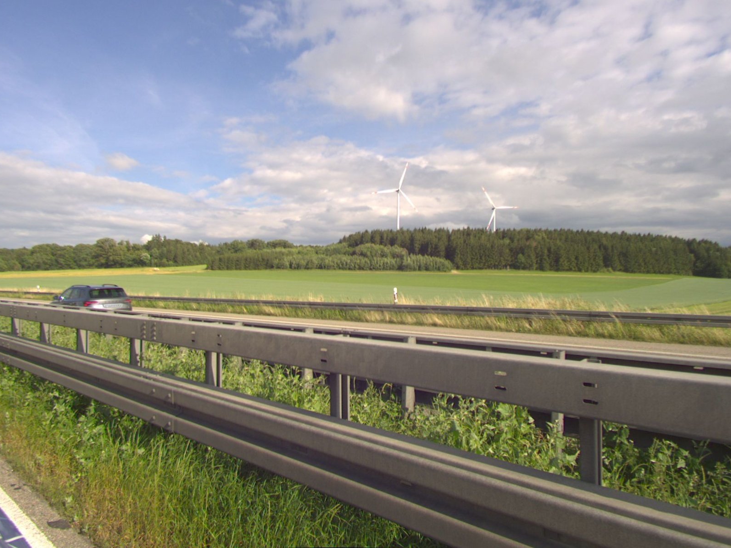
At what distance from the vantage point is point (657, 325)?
44.0 feet

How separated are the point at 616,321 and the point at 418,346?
6.34m

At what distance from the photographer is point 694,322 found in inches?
502

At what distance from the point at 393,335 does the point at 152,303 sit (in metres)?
7.34

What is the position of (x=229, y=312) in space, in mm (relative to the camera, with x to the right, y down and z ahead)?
(-7602, 2091, 24908)

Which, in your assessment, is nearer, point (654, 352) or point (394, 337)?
point (654, 352)

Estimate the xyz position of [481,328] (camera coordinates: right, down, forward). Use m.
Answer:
(3.99, 1.82, 16.01)

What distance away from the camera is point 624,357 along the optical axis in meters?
10.0

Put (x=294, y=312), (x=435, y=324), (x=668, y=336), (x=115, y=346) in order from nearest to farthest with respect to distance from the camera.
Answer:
(x=115, y=346), (x=668, y=336), (x=435, y=324), (x=294, y=312)

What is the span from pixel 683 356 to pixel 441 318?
809 centimetres

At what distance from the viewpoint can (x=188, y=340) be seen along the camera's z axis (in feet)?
43.7

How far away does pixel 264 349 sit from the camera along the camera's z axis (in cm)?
1128

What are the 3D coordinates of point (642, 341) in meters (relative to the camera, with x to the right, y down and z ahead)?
(7.56, 1.80, 12.99)

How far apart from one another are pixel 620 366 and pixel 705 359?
214cm

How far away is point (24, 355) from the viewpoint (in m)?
5.34

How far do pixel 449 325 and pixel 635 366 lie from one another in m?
7.94

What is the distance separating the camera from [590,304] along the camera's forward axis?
14.5 m

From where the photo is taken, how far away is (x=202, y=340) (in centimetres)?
1328

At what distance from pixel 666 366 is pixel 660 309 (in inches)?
200

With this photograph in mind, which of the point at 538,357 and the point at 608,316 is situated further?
the point at 608,316

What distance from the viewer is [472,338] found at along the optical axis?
13391 millimetres

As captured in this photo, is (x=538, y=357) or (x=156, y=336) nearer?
(x=538, y=357)

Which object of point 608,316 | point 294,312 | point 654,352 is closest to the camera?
point 654,352
